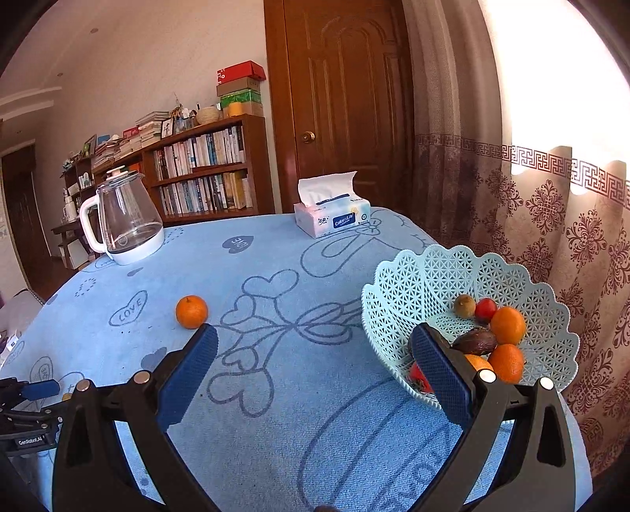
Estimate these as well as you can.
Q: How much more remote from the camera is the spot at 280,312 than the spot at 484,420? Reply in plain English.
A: The depth of the spot at 280,312 exceeds that of the spot at 484,420 by 22.3 cm.
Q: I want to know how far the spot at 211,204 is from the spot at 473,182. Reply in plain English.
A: The estimated distance from the spot at 473,182 to the spot at 211,204 is 139.4 cm.
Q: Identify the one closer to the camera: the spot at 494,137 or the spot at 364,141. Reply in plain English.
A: Out of the spot at 494,137 and the spot at 364,141, closest to the camera is the spot at 494,137.
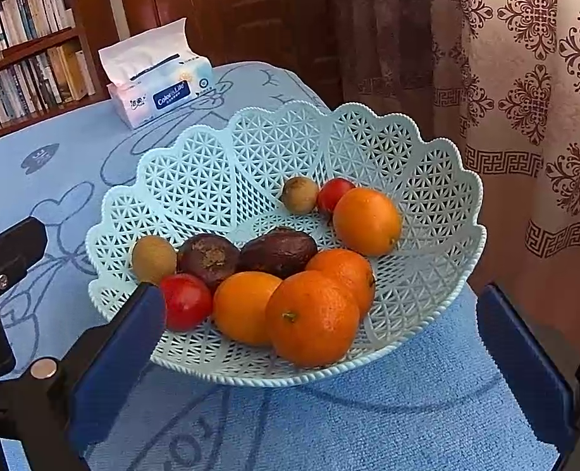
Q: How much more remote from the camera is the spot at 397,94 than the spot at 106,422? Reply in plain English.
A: The depth of the spot at 397,94 exceeds that of the spot at 106,422 by 85.4 cm.
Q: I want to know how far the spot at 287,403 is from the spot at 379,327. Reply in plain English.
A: The estimated distance from the spot at 379,327 to the spot at 287,403 is 5.6 cm.
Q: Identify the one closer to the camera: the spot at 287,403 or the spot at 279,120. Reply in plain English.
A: Out of the spot at 287,403 and the spot at 279,120, closest to the camera is the spot at 287,403.
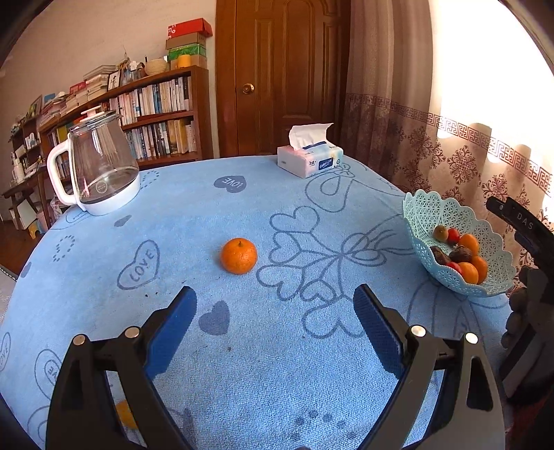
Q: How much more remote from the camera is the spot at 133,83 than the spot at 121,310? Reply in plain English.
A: The depth of the spot at 133,83 exceeds that of the spot at 121,310 by 64.2 cm.
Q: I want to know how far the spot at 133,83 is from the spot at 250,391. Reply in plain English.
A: The estimated distance from the spot at 250,391 to the spot at 133,83 is 143.4 cm.
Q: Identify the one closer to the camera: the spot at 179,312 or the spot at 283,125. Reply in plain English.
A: Out of the spot at 179,312 and the spot at 283,125, closest to the camera is the spot at 179,312.
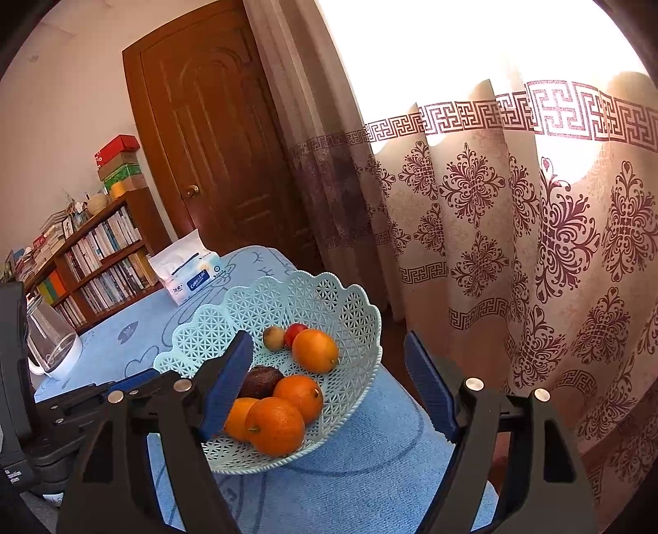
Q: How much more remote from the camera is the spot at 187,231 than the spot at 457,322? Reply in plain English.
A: The depth of the spot at 187,231 exceeds that of the spot at 457,322 by 80.7 cm.
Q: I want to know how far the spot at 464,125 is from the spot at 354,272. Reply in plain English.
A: The estimated distance from the spot at 354,272 to the spot at 464,125 is 79.8 cm.
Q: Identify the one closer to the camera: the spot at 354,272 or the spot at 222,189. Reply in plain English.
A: Out of the spot at 354,272 and the spot at 222,189, closest to the camera is the spot at 354,272.
